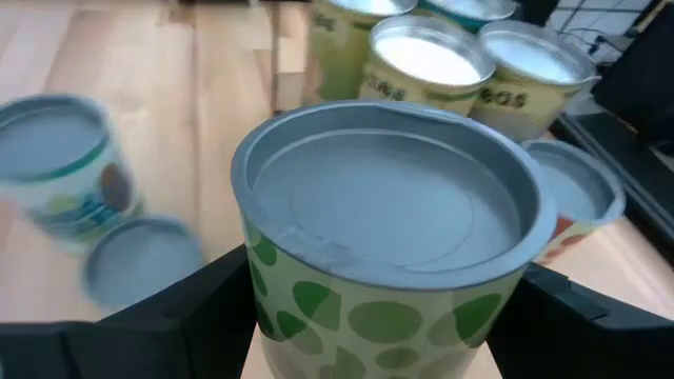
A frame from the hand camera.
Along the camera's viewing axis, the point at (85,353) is 4 cm out.
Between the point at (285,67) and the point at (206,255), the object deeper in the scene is the point at (285,67).
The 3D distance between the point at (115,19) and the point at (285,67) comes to 22 cm.
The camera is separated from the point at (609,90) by 190 cm.
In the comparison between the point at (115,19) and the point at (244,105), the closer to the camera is the point at (244,105).
